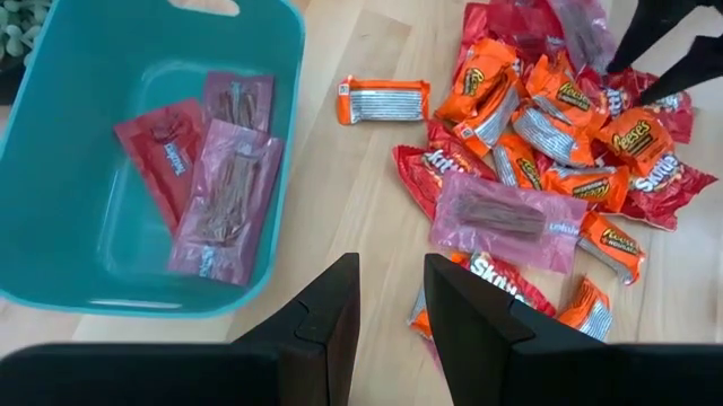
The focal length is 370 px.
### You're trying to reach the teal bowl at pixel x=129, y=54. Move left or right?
left

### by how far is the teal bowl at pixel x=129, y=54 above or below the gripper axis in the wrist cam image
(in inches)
2.7 up

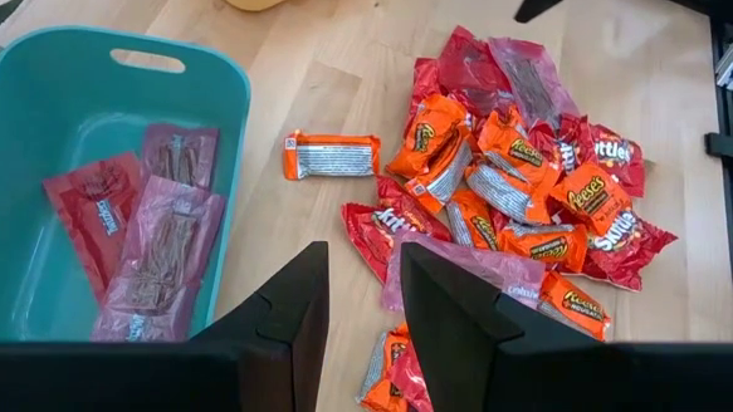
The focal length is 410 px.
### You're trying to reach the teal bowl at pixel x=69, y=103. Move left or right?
left

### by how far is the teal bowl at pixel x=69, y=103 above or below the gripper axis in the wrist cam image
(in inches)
0.6 up

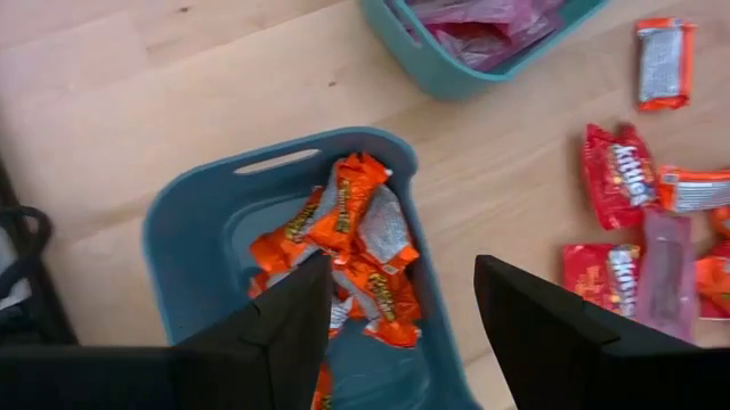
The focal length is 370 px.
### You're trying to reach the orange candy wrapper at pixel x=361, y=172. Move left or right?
left

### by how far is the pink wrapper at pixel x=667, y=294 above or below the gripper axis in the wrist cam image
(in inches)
4.0 down

